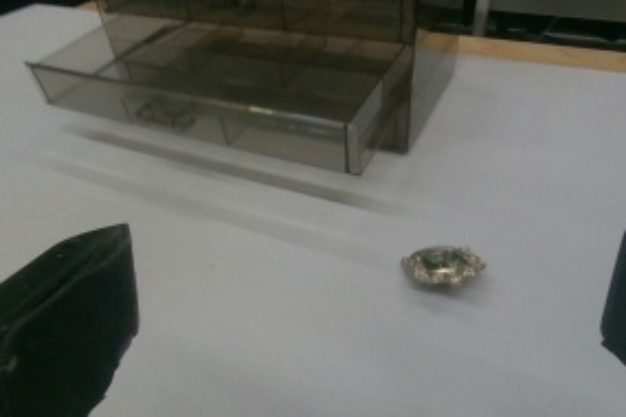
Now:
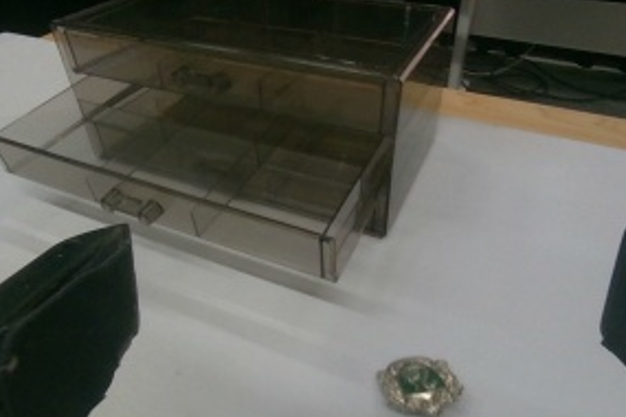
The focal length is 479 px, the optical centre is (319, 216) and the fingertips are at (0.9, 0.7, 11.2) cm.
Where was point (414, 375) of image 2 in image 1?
[437, 257]
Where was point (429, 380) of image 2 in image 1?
[452, 259]
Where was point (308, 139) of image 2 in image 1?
[332, 58]
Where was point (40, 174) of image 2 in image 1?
[78, 102]
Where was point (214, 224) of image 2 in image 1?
[243, 129]
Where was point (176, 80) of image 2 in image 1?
[203, 5]
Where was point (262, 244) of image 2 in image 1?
[289, 144]
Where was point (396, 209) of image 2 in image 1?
[417, 129]
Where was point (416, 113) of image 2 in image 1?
[434, 32]
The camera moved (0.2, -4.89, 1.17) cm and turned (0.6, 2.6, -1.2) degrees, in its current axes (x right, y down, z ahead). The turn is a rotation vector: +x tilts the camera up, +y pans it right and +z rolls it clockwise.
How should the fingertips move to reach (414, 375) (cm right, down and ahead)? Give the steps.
Match in image 1: (437, 257)
Lens distortion: small
Without the rotation = (437, 257) rotated by (-0.6, -2.6, 1.2) degrees = (413, 264)
Parallax in y = 264 − 375 = -111 px
Pixels from centre = 264 − 216 = 48 px
Depth = (focal length × move down − pixels from centre × move ahead) / parallax = (479 × (-4.89) − 48 × 1.17) / (-111) = (-2342.31 − 56.16) / (-111) = -2398.47 / (-111) = 21.6 cm
Right of the camera = (x − centre x) × depth / focal length = (414 − 319) × 21.6 / 479 = 4.3 cm
Down from the camera = (y − centre y) × depth / focal length = (375 − 216) × 21.6 / 479 = 7.2 cm
From the fingertips = (right, down, depth) − fingertips = (4.3, 7.2, 21.6) − (0.9, 0.7, 11.2) = (3.4, 6.5, 10.4) cm
If I closed now, would that point be between the fingertips? no
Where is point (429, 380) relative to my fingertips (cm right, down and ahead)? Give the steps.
Match in image 1: (452, 259)
Lens distortion: small
Without the rotation = (452, 259) rotated by (-0.6, -2.6, 1.2) degrees = (428, 266)
Parallax in y = 266 − 380 = -114 px
Pixels from centre = 266 − 216 = 50 px
Depth = (focal length × move down − pixels from centre × move ahead) / parallax = (479 × (-4.89) − 50 × 1.17) / (-114) = (-2342.31 − 58.5) / (-114) = -2400.81 / (-114) = 21.1 cm
Right of the camera = (x − centre x) × depth / focal length = (429 − 319) × 21.1 / 479 = 4.8 cm
Down from the camera = (y − centre y) × depth / focal length = (380 − 216) × 21.1 / 479 = 7.2 cm
From the fingertips = (right, down, depth) − fingertips = (4.8, 7.2, 21.1) − (0.9, 0.7, 11.2) = (3.9, 6.5, 9.9) cm
If I closed now, would that point be between the fingertips? no
